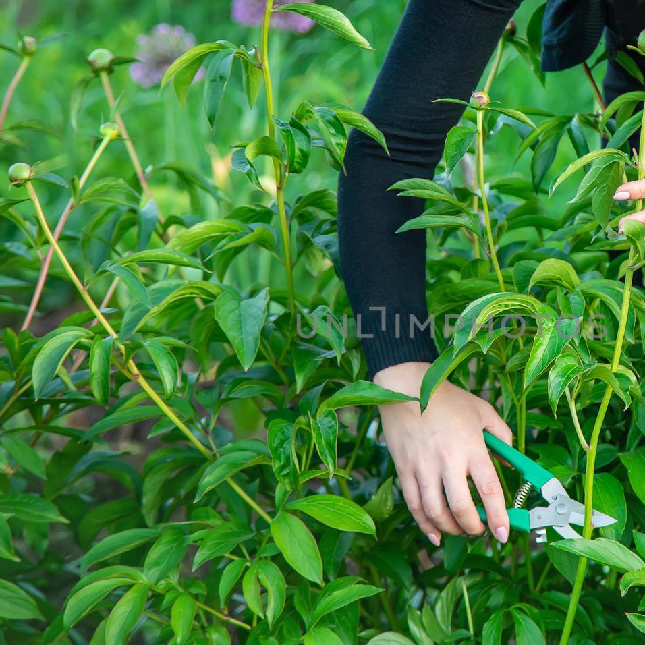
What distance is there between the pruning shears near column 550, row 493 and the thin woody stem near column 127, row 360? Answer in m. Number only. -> 0.407
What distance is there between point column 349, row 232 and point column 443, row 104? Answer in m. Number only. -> 0.146
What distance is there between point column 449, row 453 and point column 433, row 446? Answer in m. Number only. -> 0.017
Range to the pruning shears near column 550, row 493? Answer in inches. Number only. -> 46.5
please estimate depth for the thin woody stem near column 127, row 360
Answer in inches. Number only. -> 49.7
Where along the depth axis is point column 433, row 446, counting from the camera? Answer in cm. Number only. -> 120.1
